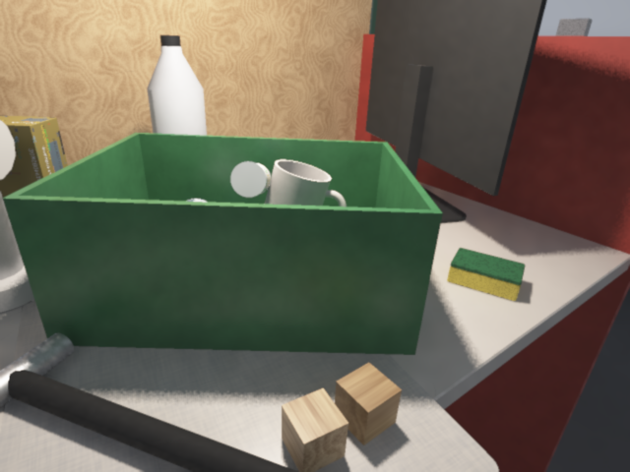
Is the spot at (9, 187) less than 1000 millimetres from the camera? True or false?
true
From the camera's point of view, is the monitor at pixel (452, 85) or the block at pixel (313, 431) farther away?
the monitor
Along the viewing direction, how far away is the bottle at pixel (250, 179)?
472 millimetres
